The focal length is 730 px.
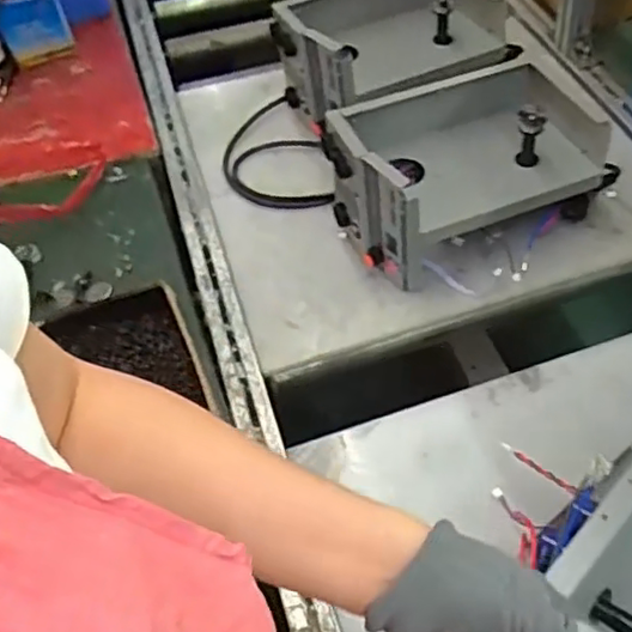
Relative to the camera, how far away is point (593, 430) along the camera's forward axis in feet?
2.37

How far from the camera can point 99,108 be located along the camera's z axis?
114.2cm

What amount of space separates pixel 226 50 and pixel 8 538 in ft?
3.92

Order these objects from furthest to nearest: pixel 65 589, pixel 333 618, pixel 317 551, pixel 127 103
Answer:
1. pixel 127 103
2. pixel 333 618
3. pixel 317 551
4. pixel 65 589

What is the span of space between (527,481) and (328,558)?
0.35 metres

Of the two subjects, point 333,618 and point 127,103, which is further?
point 127,103

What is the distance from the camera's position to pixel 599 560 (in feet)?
1.49

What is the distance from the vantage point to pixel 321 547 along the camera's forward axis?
369 mm

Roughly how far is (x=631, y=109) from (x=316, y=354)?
623 millimetres

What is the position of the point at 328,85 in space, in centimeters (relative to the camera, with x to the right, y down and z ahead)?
(2.2, -30.1, 97.3)

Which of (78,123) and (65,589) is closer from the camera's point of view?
(65,589)

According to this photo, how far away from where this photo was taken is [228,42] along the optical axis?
1.29m

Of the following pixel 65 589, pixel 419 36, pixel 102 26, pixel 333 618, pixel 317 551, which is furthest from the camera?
pixel 102 26

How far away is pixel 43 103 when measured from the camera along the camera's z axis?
3.812 ft

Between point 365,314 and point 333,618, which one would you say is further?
point 365,314

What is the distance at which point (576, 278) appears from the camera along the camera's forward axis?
856 mm

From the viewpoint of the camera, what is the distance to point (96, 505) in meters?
0.23

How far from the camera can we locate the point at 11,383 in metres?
0.23

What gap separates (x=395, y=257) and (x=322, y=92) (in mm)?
294

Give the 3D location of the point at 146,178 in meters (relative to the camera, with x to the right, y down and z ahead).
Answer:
(-0.223, -0.184, 1.037)

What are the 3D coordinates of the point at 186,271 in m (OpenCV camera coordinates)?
(-0.156, -0.054, 0.939)

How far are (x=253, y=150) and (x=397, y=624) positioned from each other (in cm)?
82.4

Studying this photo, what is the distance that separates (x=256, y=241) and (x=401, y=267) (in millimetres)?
213
